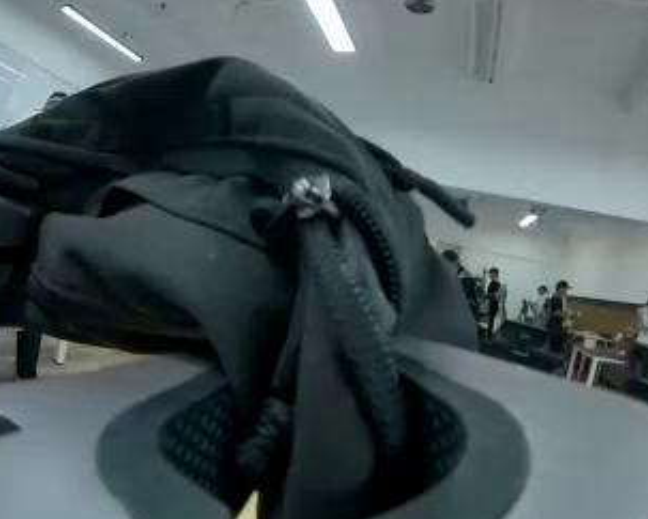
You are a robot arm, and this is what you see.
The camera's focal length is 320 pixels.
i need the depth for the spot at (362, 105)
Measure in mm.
3555
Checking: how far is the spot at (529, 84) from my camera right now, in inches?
112.6
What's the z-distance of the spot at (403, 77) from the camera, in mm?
3374
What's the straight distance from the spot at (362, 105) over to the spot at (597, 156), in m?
2.736
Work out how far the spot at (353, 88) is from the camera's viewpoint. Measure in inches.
141.3
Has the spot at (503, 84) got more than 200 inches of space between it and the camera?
No.
